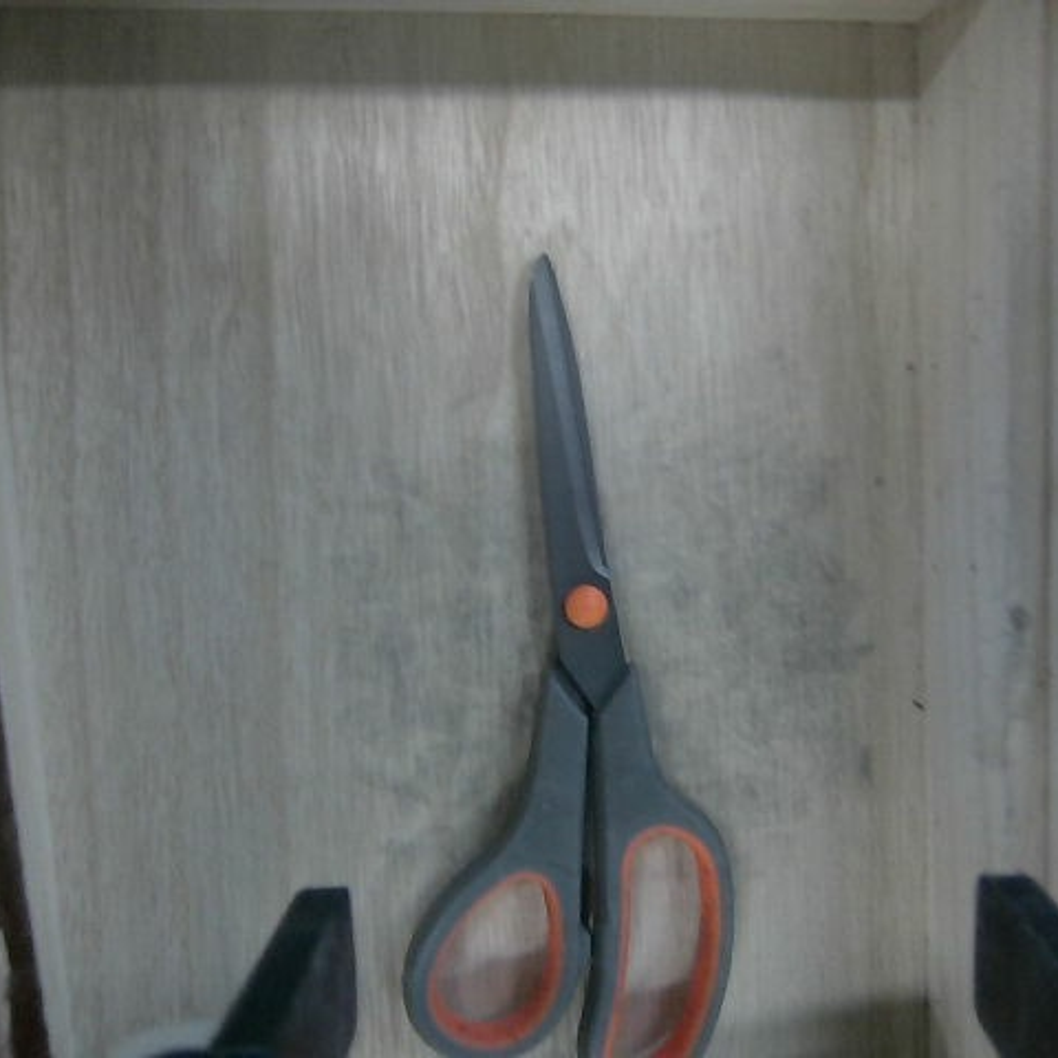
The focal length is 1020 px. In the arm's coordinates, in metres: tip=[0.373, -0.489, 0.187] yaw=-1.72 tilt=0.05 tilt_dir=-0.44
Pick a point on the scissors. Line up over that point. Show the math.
Scissors: at (600, 821)
Spot straight below the gripper: (631, 761)
Offset right in the image ≈ -0.007 m
Offset up in the image ≈ -0.014 m
Image right, in the arm's axes = (cos(yaw), sin(yaw)) = (cos(-1.72), sin(-1.72)) = (-0.149, -0.989)
Image up, in the arm's axes = (-sin(yaw), cos(yaw)) = (0.989, -0.149)
Move = offset right * image right + offset up * image up = -0.007 * (-0.149, -0.989) + (-0.014) * (0.989, -0.149) = (-0.013, 0.009) m
Goal = tip + move = (0.373, -0.489) + (-0.013, 0.009) = (0.360, -0.480) m
Length of the move = sqrt((-0.013)^2 + 0.009^2) = 0.016 m
Lined up to begin with (within 0.02 m)? 0.016 < 0.02, so yes
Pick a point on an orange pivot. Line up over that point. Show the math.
Orange pivot: at (585, 607)
Spot straight below the gripper: (631, 761)
Offset right in the image ≈ -0.010 m
Offset up in the image ≈ 0.037 m
Image right, in the arm's axes = (cos(yaw), sin(yaw)) = (cos(-1.72), sin(-1.72)) = (-0.149, -0.989)
Image up, in the arm's axes = (-sin(yaw), cos(yaw)) = (0.989, -0.149)
Move = offset right * image right + offset up * image up = -0.010 * (-0.149, -0.989) + 0.037 * (0.989, -0.149) = (0.038, 0.004) m
Goal = tip + move = (0.373, -0.489) + (0.038, 0.004) = (0.411, -0.485) m
Length of the move = sqrt(0.038^2 + 0.004^2) = 0.038 m
Lined up to begin with (within 0.02 m)? 0.038 >= 0.02, so no
